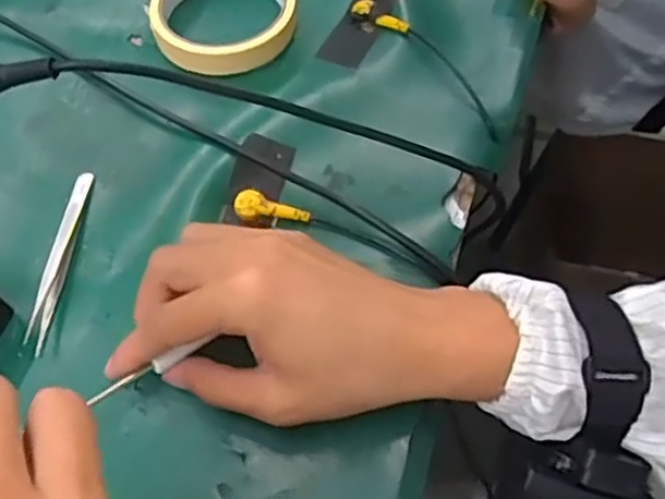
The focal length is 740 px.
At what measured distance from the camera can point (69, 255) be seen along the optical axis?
384 millimetres

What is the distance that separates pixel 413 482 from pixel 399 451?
22.2cm

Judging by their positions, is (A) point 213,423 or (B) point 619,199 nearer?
(A) point 213,423

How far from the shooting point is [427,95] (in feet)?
1.39

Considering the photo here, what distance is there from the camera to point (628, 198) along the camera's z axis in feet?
3.46

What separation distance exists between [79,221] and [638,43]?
61.6 centimetres

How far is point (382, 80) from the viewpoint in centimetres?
43.1

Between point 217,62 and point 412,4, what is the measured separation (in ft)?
0.42

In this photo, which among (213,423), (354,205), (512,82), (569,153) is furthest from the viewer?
(569,153)

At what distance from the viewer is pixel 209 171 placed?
39.9 cm

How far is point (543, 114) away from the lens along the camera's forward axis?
0.86 m

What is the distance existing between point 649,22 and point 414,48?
430mm

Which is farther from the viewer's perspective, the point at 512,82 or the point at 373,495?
the point at 512,82

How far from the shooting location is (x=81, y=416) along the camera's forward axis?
0.21 m

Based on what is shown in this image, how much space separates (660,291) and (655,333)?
0.02 metres

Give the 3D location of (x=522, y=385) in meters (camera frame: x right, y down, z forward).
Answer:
(0.077, 0.055, 0.322)

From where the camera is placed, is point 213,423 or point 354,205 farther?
point 354,205

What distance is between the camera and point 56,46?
17.76 inches

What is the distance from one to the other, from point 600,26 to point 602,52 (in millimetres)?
29

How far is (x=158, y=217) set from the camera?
386 mm

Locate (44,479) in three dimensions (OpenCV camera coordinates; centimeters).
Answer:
(-7.5, 5.9, 19.3)

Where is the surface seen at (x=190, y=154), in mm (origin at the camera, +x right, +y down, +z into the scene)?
(-80, -54, 410)

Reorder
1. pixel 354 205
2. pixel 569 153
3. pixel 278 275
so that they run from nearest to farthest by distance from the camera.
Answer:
pixel 278 275, pixel 354 205, pixel 569 153
